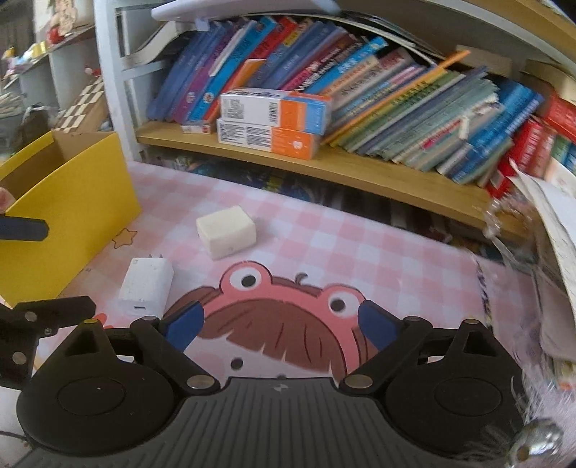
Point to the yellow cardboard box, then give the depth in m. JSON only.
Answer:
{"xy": [76, 202], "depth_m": 0.225}

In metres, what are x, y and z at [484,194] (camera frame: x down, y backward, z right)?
(-0.068, -0.312, 0.310)

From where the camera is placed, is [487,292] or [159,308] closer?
[159,308]

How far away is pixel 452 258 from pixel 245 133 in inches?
12.58

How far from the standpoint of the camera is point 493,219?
0.835 ft

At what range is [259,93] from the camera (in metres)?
0.326

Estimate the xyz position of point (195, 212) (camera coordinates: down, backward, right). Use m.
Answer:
(-0.034, -0.329, -0.106)

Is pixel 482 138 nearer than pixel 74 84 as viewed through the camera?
Yes

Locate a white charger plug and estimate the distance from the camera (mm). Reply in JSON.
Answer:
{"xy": [147, 286], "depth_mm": 214}

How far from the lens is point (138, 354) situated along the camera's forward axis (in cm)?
7.4

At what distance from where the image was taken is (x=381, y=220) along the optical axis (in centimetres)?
43.0

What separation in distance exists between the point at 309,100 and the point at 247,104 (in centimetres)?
8.3

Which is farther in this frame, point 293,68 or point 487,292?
point 293,68

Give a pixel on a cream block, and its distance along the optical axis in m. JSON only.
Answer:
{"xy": [226, 231], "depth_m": 0.265}

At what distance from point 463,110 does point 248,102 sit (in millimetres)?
286

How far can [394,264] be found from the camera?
27.1cm

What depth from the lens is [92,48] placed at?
524mm

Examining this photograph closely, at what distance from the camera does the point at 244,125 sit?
34.7 cm

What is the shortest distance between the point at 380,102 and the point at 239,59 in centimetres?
21.5

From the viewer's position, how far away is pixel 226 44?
325 millimetres
